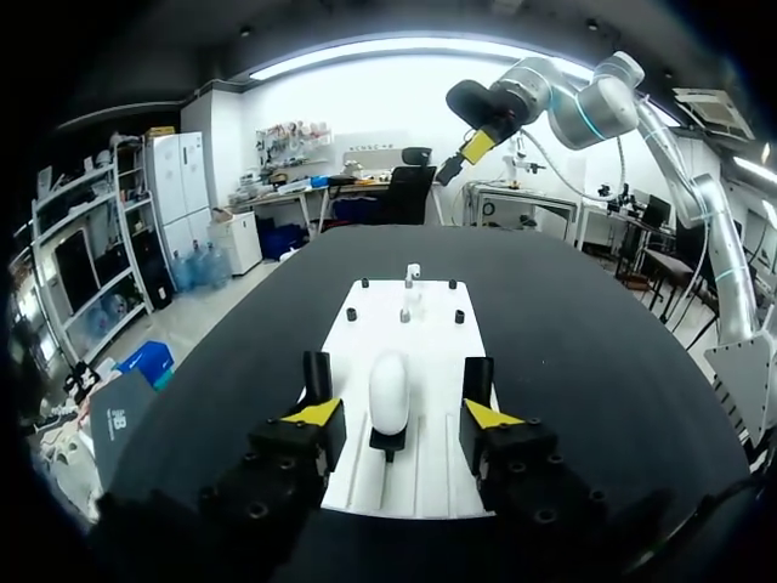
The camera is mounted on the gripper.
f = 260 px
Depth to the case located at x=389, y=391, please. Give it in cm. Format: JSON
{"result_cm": 13.7}

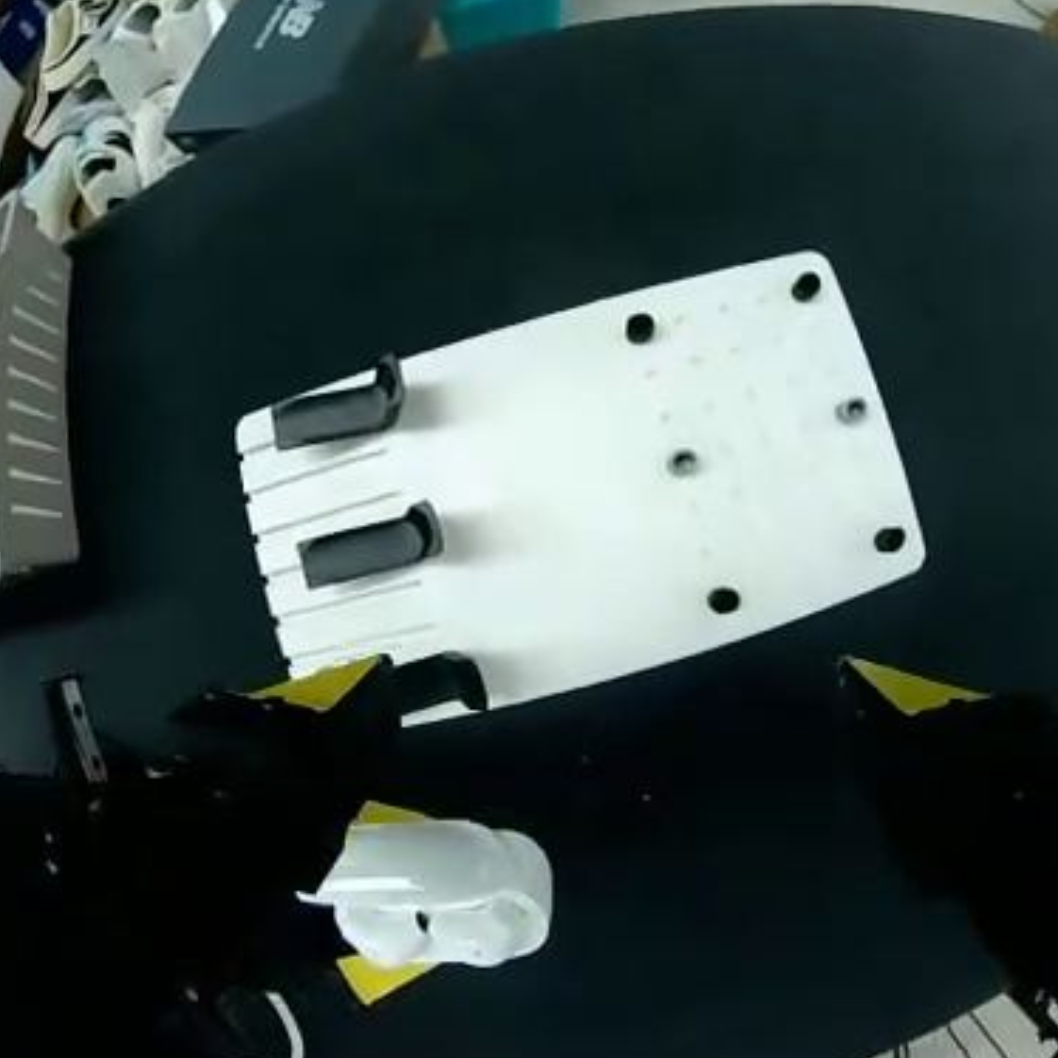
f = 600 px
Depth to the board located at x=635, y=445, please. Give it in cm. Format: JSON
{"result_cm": 25.2}

